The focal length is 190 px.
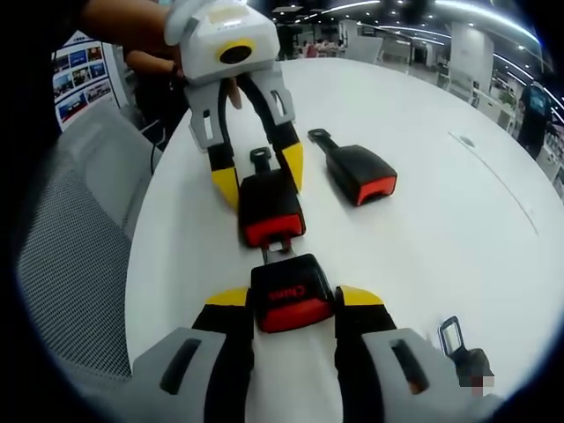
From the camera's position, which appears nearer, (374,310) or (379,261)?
(374,310)

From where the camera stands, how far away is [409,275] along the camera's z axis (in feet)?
0.388

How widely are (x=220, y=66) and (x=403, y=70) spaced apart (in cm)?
500.3

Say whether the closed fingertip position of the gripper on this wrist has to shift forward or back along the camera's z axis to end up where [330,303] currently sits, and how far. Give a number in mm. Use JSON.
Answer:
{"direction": "back", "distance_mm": 26}

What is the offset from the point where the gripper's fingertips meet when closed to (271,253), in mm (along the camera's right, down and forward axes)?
(-16, -26, 21)

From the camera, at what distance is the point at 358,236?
149mm

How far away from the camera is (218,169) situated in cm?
15.5

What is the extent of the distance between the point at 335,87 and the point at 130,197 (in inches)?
22.57

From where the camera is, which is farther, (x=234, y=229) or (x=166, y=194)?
(x=166, y=194)

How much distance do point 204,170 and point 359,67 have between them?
101.5 cm

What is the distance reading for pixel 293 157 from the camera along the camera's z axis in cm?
17.2

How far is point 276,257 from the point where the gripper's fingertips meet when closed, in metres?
0.032

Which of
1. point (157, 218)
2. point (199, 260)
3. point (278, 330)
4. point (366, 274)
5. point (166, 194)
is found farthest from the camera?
point (166, 194)

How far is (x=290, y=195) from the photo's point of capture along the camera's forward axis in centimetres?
15.1

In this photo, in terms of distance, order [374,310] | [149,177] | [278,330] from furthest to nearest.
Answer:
[149,177] > [278,330] > [374,310]

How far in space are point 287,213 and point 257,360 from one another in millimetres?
110

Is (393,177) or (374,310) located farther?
(393,177)

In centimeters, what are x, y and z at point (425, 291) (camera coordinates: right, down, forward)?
(10.8, 6.5, 10.6)

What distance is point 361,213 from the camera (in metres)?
0.164

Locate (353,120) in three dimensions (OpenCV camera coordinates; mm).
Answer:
(121, -161, 297)

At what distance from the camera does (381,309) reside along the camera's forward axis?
0.073 metres

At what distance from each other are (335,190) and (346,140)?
0.363ft

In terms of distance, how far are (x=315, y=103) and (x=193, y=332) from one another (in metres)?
0.438

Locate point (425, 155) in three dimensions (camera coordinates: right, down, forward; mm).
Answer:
(207, -80, 216)

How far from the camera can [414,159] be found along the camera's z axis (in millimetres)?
212

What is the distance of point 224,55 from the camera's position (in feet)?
0.303

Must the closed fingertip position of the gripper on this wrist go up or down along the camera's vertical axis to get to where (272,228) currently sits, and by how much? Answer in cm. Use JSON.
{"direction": "up", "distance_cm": 4.7}
